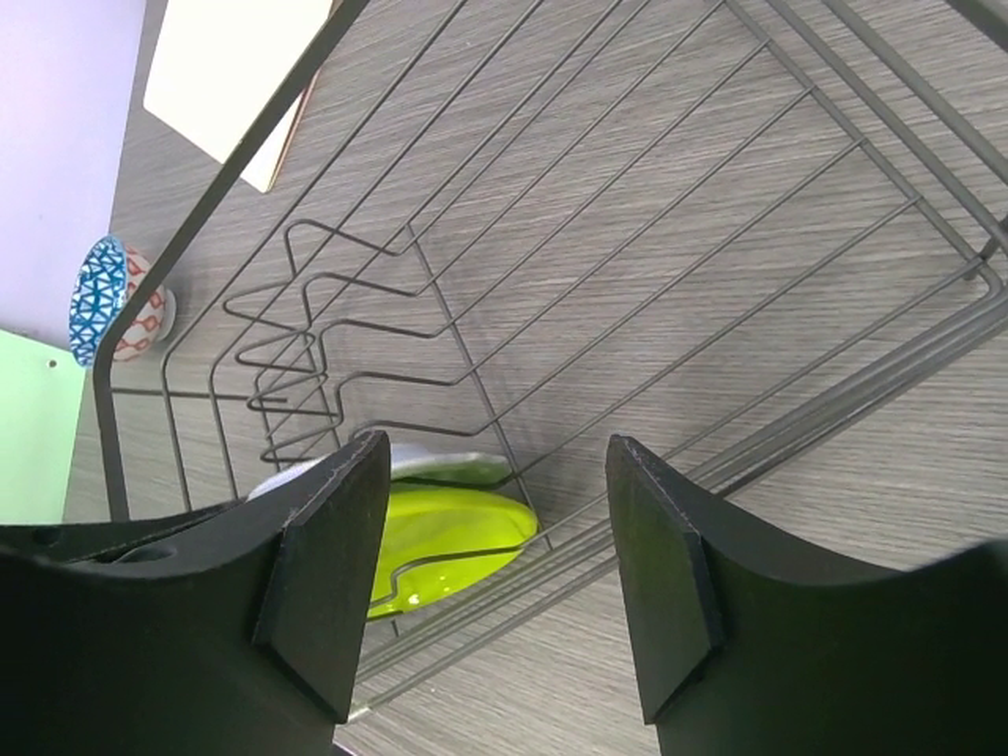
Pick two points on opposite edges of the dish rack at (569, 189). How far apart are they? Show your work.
True size ~ 43.9 cm
Opposite edges: (111, 509), (884, 37)
Apparent size = sqrt((884 - 111)**2 + (509 - 37)**2) = 906 px
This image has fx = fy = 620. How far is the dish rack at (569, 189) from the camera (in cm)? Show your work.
Depth = focal length * true size / apparent size = 620 * 43.9 / 906 = 30.0 cm
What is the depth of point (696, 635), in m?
0.078
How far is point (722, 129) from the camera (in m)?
0.275
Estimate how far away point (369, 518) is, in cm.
12.9
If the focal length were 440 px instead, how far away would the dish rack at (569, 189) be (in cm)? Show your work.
Depth = focal length * true size / apparent size = 440 * 43.9 / 906 = 21.3 cm
